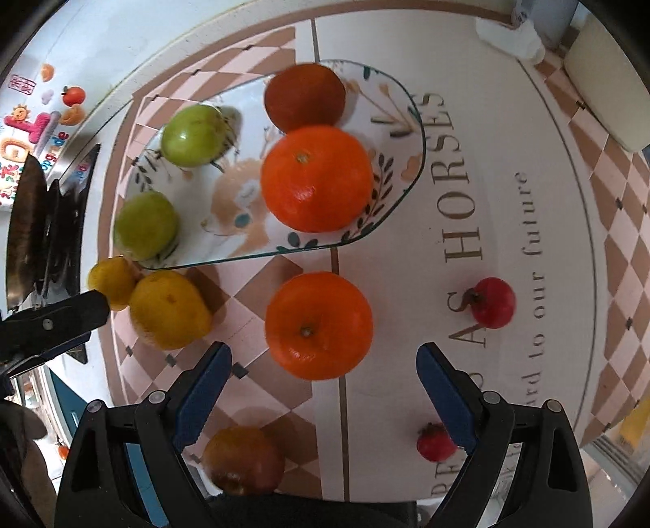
Can you see whether the point at (333, 280) or the point at (289, 468) is farther from the camera?
the point at (289, 468)
Camera-wise, the point at (176, 266) or the point at (275, 176), which is closer?
the point at (275, 176)
Next: the point at (328, 409) or the point at (318, 102), which is closer to the camera?
the point at (318, 102)
Let me know the depth of the point at (250, 250). Round it.
6 in
Give an estimate of the distance between the point at (275, 176) and the point at (250, 250). Round it.
2 in
